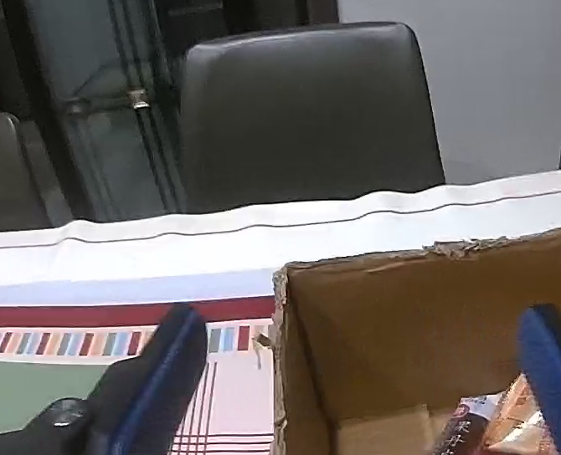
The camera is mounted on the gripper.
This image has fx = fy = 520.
Along the optical axis, the point at 106,36 is offset behind the tablecloth located at 34,360 by eight hundred seventy-seven millimetres.
The distance from the camera to the point at 533,283 is two hundred forty-four millimetres.
The camera is separated from the point at 453,174 by one thousand three hundred fifty millimetres.
The vector from the open cardboard box located at 386,344 to the point at 330,63 has a length of five hundred forty-nine millimetres.
The distance from the camera to the point at 330,63 is seven hundred thirty millimetres.
Comparing how far the point at 44,141 and the open cardboard box located at 386,344 are from the camera, the farther is the point at 44,141.
The point at 453,174 and the tablecloth located at 34,360 sit about one thousand one hundred ninety millimetres from each other.
The point at 101,74 sits one thousand three hundred seventy-seven millimetres from the camera.
